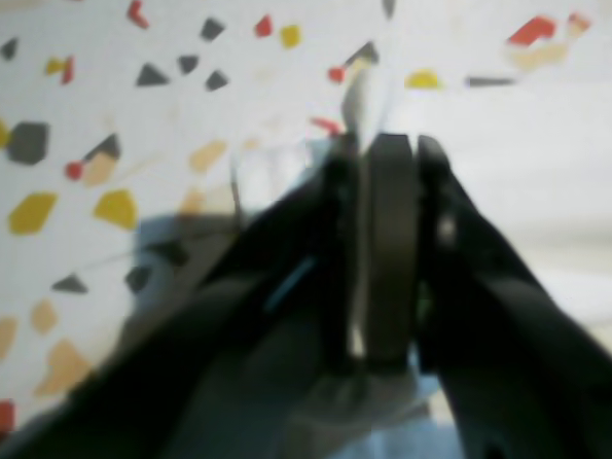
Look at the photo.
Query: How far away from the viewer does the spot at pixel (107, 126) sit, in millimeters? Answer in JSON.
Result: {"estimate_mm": 178}
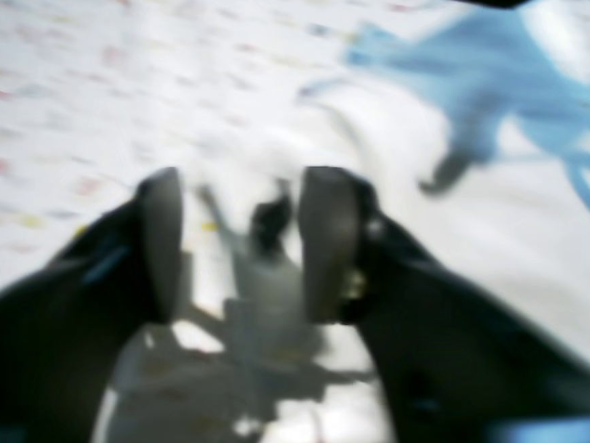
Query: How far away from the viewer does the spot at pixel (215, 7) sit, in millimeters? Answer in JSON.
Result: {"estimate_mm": 273}
